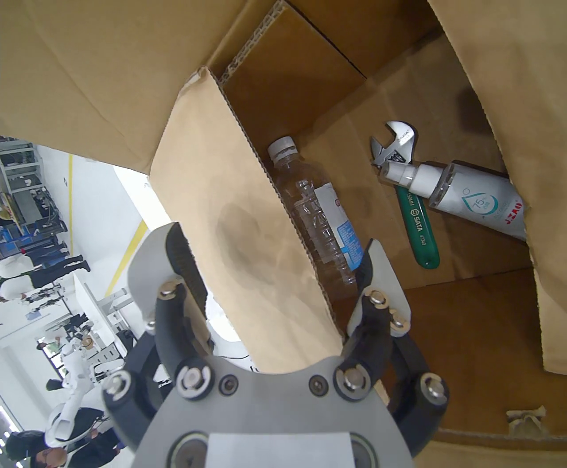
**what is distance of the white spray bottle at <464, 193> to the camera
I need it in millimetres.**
155 mm

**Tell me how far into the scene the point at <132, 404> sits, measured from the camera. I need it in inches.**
2.4 in

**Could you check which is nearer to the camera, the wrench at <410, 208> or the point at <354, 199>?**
The wrench at <410, 208>

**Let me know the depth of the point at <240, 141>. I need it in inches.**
4.0 in

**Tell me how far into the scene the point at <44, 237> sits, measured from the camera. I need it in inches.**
136.6 in

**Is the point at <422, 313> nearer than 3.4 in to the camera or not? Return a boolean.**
False

